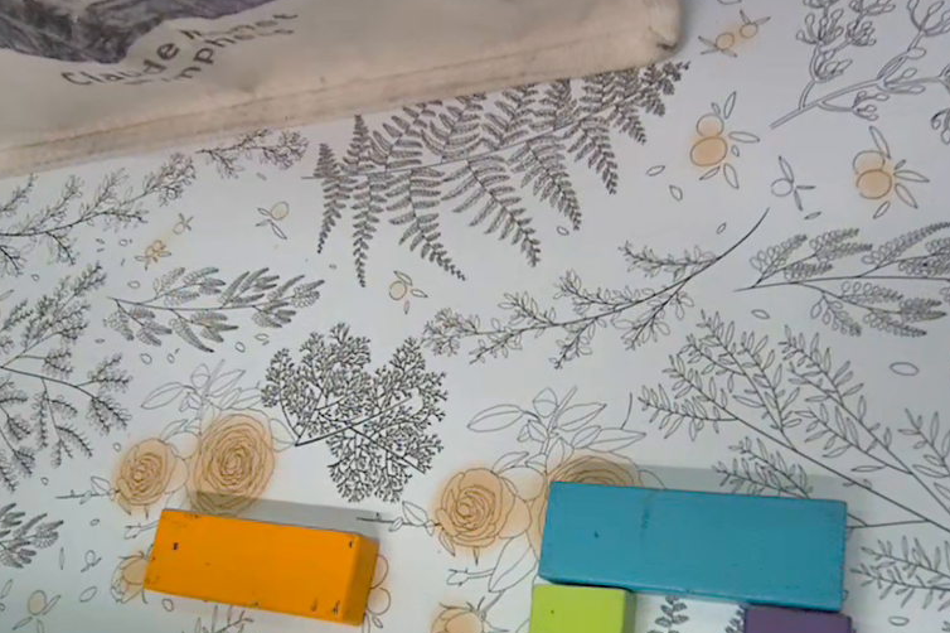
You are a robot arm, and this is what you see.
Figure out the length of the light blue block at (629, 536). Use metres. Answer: 0.088 m
